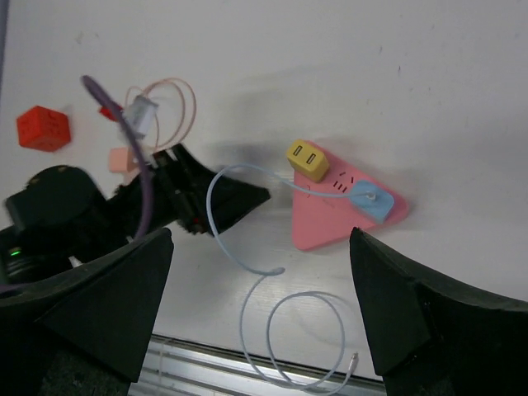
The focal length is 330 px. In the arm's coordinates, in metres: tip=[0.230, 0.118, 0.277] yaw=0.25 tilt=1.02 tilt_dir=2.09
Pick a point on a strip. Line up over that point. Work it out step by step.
Strip: at (330, 223)
Spot straight below the gripper: (357, 228)
Gap right in the image ≈ -0.024 m
Gap up in the image ≈ 0.007 m
Image right, in the arm's axes = (cos(yaw), sin(yaw)) = (cos(0.25), sin(0.25)) = (0.969, 0.247)
Image up, in the arm's axes = (-sin(yaw), cos(yaw)) = (-0.247, 0.969)
Move = gap right × image right + gap up × image up = -0.024 × (0.969, 0.247) + 0.007 × (-0.247, 0.969) = (-0.025, 0.001) m
New position = tip + move = (0.230, 0.118) + (-0.025, 0.001) = (0.205, 0.119) m
Distance to move = √((-0.025)² + 0.001²) = 0.025 m
Lined up before the move (within 0.02 m)? 0.025 ≥ 0.02, so no
